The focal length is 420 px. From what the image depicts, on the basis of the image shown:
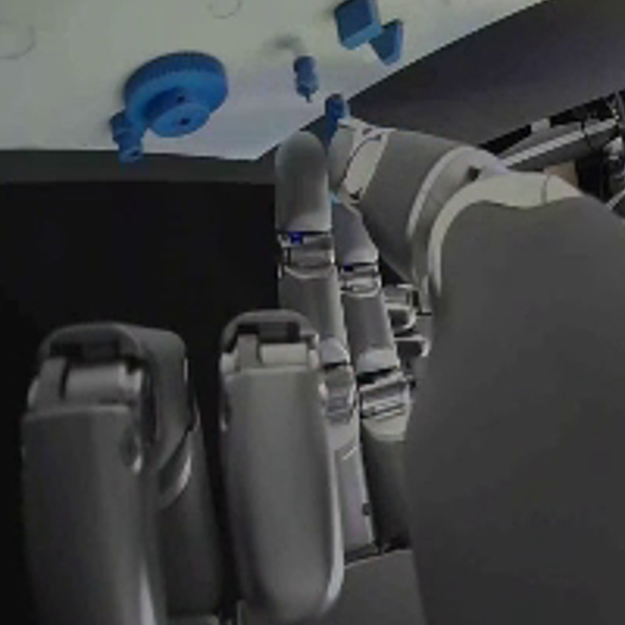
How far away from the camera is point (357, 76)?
300 millimetres

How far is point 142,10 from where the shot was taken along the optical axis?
0.568ft

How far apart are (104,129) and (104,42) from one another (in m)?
0.078

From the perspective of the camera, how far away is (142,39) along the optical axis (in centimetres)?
19.2

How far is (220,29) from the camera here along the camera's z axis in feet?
0.675

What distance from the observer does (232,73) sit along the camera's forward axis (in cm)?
25.0

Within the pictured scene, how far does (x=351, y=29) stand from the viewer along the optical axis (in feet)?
0.655

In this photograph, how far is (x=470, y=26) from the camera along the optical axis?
10.02 inches

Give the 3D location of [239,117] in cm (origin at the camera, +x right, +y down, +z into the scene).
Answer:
(-6.0, -11.5, 31.1)

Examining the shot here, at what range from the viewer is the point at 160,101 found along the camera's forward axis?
227 millimetres

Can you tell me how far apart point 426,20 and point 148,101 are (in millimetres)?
172

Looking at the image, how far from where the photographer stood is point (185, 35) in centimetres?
20.2

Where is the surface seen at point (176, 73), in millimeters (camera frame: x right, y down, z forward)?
(-78, -99, 213)

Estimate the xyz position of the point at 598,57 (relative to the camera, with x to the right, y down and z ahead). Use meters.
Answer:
(0.298, -0.230, 0.350)
